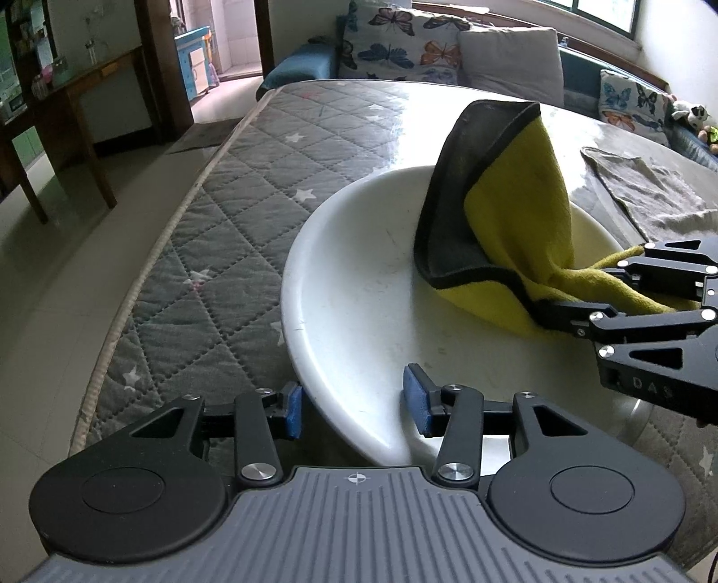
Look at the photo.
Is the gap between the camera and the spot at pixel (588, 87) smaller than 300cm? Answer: yes
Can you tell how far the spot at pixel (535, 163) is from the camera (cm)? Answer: About 18.0cm.
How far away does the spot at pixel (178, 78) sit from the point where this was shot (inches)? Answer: It's 67.4in away.
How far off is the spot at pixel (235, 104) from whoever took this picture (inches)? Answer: The spot at pixel (235, 104) sits about 87.2in away.
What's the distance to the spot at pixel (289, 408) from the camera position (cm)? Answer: Close to 10.4cm.
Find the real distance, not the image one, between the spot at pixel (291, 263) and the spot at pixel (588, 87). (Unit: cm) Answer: Just about 215.0cm.
